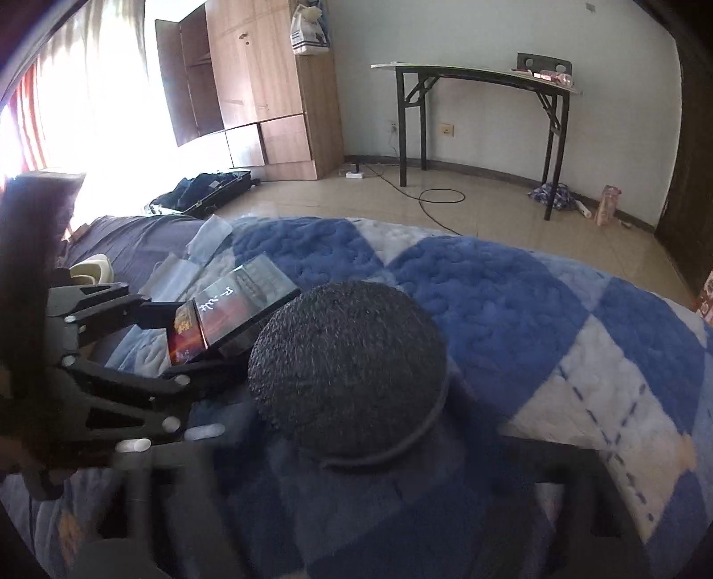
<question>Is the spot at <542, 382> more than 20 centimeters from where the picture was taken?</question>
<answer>No.</answer>
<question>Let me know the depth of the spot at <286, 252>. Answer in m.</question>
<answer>Approx. 0.197 meters.</answer>
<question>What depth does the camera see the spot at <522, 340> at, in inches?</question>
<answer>Approx. 5.1 inches.</answer>
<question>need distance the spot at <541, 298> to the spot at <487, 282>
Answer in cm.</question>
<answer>Approx. 3.7 centimeters.</answer>
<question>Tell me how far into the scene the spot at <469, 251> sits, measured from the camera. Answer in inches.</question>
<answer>Approx. 6.6 inches.</answer>
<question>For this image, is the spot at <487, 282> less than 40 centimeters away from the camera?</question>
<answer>Yes.</answer>
